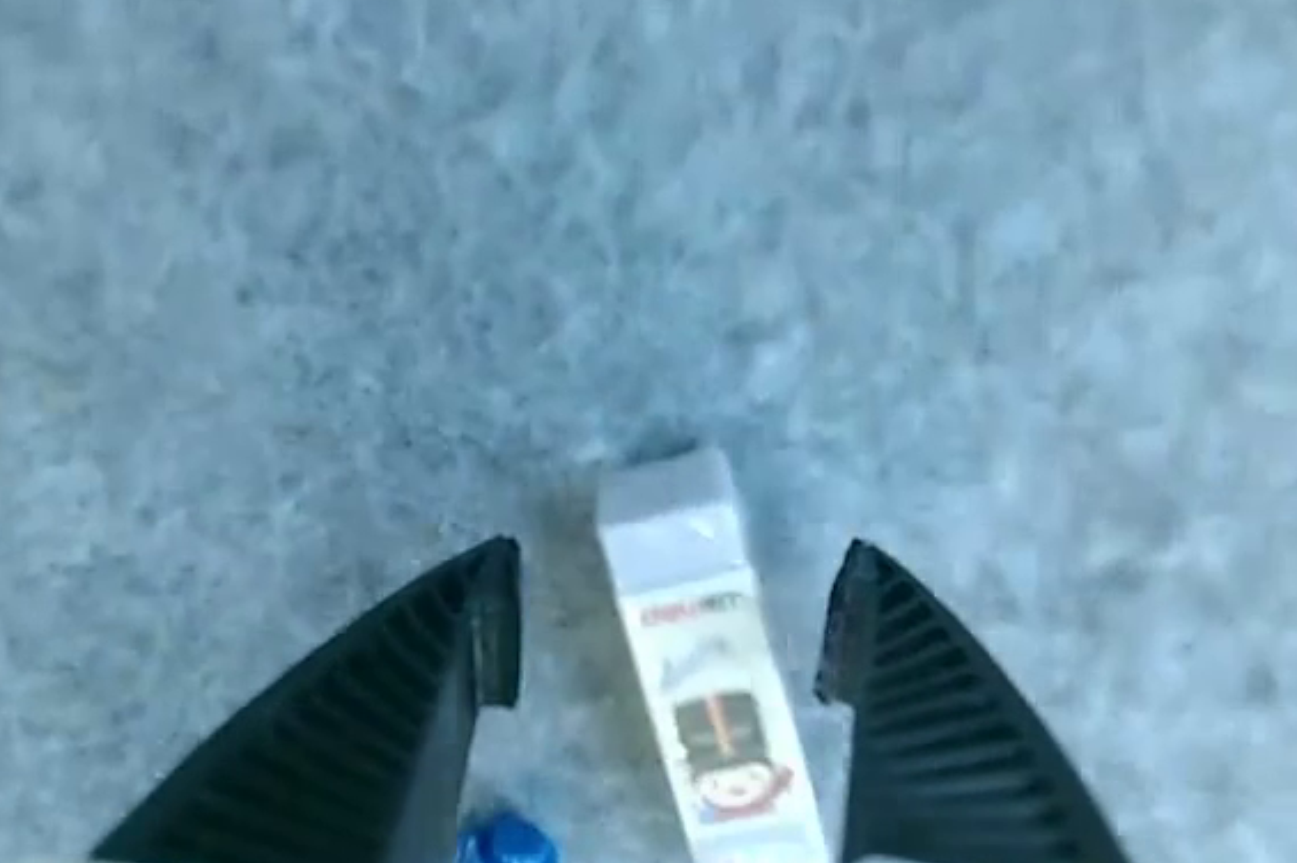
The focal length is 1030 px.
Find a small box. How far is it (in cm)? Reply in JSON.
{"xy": [671, 535], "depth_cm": 11.4}
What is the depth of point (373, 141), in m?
0.115
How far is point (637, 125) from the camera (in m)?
0.115
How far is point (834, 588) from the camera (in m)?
0.127
